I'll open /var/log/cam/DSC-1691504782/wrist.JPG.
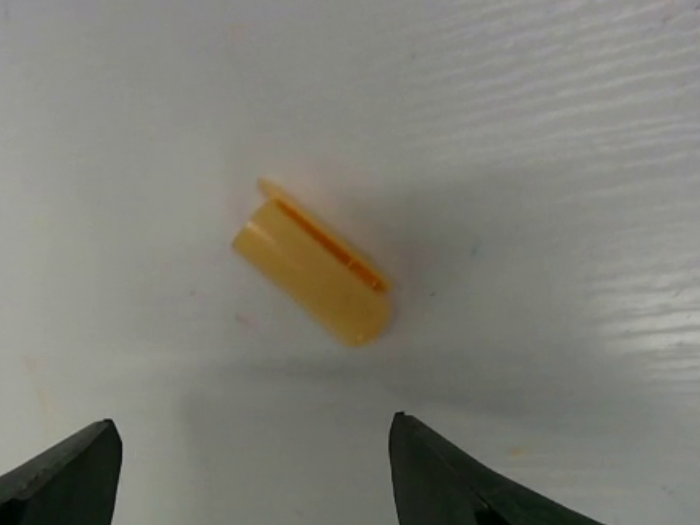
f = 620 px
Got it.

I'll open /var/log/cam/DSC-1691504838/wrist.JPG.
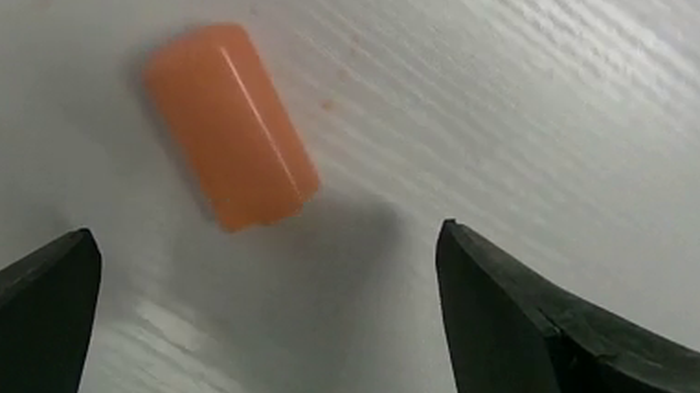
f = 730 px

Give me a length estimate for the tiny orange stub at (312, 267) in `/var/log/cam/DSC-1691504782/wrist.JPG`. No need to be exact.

4 centimeters.

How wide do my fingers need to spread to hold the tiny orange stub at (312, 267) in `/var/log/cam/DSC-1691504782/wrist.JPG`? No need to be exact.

2 centimeters.

